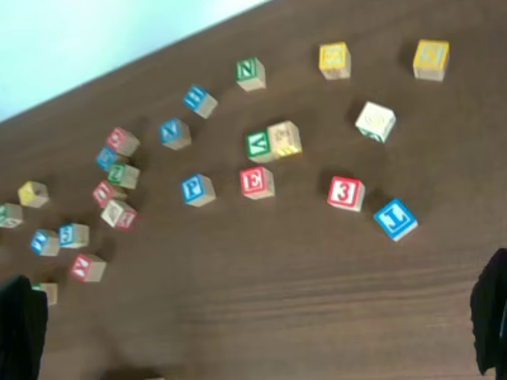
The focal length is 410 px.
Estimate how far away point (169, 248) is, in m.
0.557
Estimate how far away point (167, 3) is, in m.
0.574
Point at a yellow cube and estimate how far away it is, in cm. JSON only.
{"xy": [333, 56], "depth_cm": 49.1}
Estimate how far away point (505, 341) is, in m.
0.081
